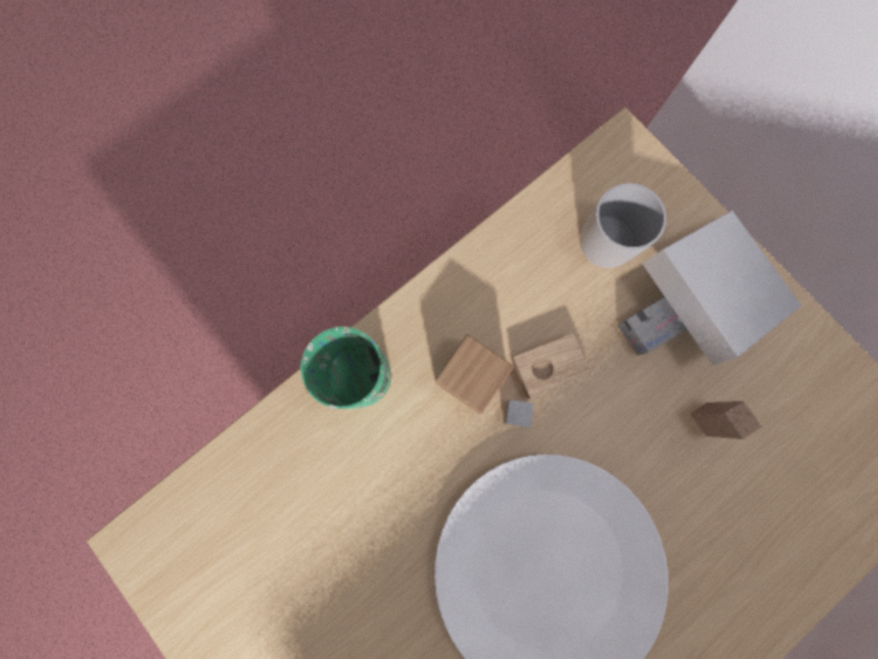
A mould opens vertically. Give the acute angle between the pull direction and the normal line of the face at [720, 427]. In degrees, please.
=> 90 deg
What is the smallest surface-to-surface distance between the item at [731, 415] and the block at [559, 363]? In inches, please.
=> 5.1in
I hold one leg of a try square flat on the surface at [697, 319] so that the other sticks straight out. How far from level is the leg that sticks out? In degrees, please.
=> 22 deg
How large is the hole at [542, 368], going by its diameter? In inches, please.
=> 1.0in
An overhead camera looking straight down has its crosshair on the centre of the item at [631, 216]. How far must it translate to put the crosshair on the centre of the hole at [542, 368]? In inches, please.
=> 7.3in
